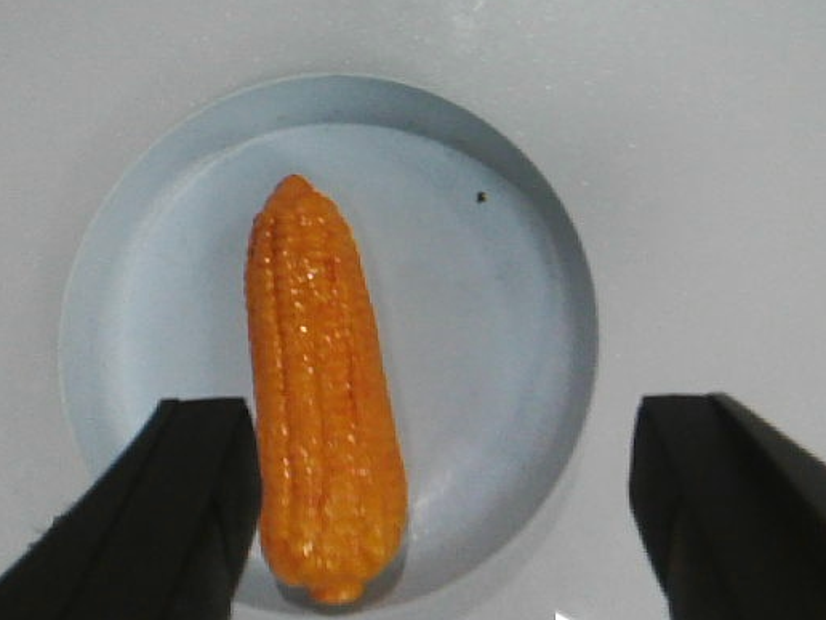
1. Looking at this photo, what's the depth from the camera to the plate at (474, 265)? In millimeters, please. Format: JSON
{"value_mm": 284}
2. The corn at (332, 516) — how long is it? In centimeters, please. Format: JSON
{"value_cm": 13.0}
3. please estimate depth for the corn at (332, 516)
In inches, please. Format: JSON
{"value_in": 9.3}
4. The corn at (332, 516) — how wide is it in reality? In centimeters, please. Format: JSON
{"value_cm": 4.1}
